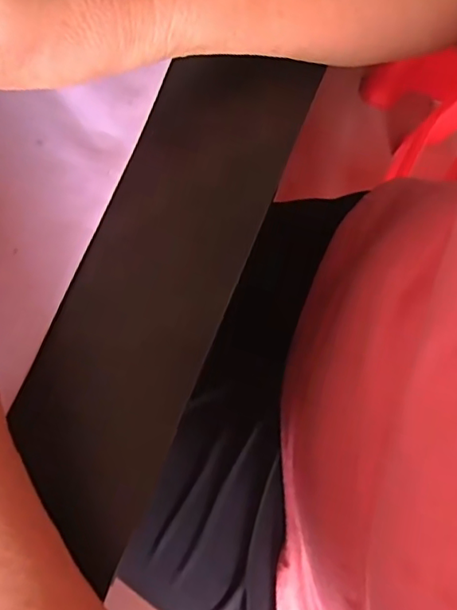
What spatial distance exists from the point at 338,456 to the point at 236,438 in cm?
9.1

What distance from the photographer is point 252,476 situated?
0.368 meters

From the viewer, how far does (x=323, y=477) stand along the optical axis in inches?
12.10

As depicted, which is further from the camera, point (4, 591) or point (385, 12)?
point (385, 12)

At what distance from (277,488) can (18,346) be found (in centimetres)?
18.8

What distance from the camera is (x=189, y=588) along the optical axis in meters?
0.359

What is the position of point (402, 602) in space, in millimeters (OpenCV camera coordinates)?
(55, 91, 195)

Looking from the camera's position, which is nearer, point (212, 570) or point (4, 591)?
point (4, 591)

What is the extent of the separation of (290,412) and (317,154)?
0.834m

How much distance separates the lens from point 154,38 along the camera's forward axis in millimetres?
204

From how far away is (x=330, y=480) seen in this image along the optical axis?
0.982 feet

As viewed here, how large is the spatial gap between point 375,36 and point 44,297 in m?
0.207

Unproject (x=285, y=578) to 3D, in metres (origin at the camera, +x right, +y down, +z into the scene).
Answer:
(0.032, 0.149, 0.348)

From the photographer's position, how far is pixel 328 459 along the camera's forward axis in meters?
0.307

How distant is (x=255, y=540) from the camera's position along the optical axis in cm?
35.7

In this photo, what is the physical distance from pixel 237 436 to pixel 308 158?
33.20 inches

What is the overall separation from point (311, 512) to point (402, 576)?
11.7 cm

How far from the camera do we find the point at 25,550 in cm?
19.4

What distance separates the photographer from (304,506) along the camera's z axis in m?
0.321

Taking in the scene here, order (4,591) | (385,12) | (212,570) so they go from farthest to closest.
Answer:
(212,570)
(385,12)
(4,591)

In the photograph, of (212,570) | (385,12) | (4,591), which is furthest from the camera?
(212,570)

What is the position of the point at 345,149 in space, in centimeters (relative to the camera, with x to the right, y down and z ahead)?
(23.9, -32.1, 108.6)
